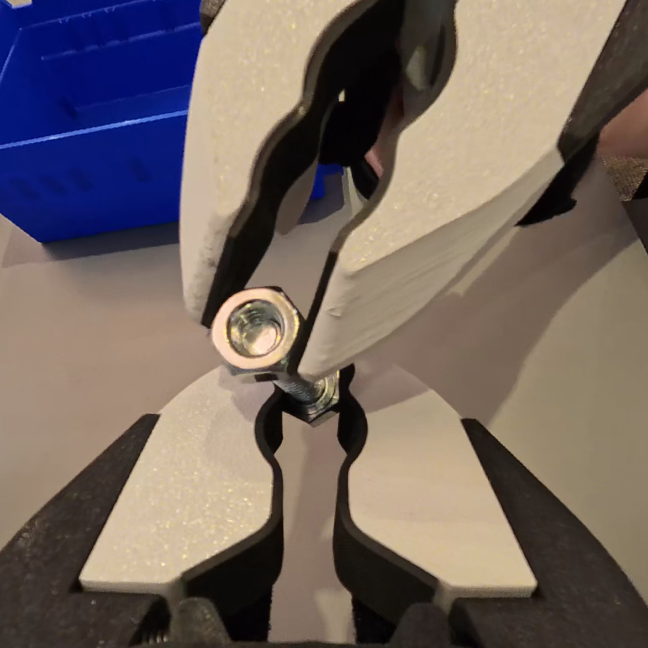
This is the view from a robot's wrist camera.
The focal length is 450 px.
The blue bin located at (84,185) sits 35 centimetres from the camera.
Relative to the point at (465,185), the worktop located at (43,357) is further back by 27 centimetres.
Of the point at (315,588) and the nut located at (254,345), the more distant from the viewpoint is the point at (315,588).
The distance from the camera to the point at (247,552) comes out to 6 centimetres.
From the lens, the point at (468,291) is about 32 centimetres away.
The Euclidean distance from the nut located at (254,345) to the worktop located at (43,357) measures 34 centimetres.
